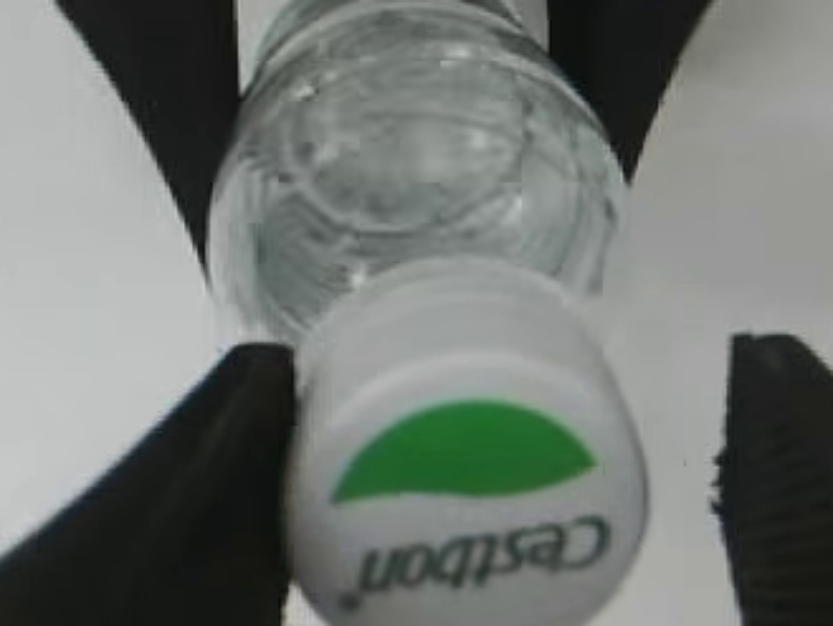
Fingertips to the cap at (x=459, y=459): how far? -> 1.3cm
